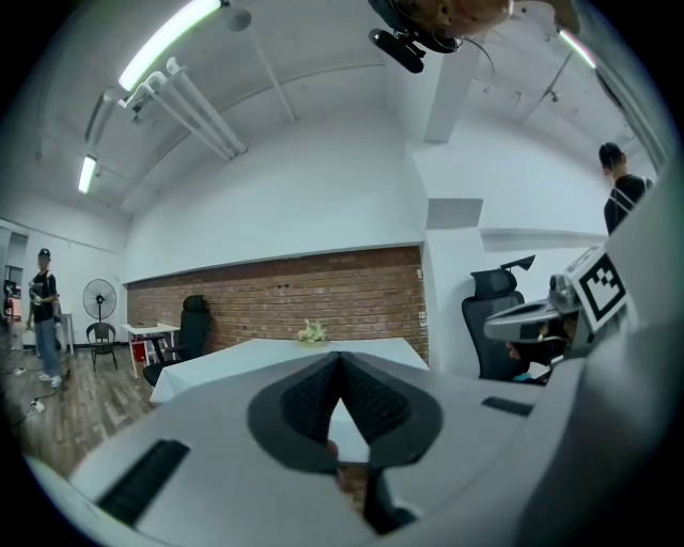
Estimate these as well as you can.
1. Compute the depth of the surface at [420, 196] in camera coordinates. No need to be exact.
Roughly 95 cm
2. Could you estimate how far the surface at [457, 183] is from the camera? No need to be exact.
Roughly 84 cm
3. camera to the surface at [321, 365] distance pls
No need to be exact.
Roughly 8 cm
